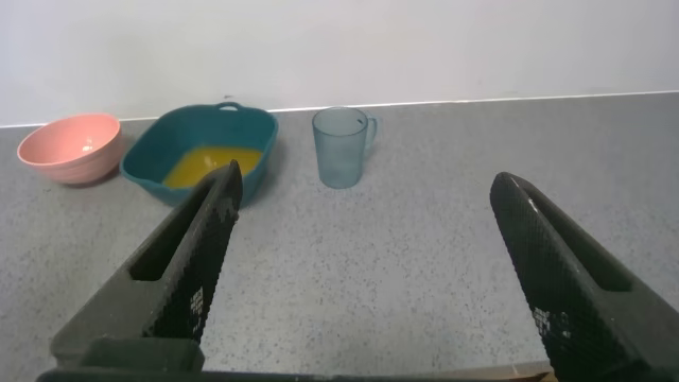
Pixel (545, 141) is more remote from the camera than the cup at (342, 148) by 160 mm.
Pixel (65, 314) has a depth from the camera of 412 mm.
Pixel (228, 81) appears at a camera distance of 707 mm.
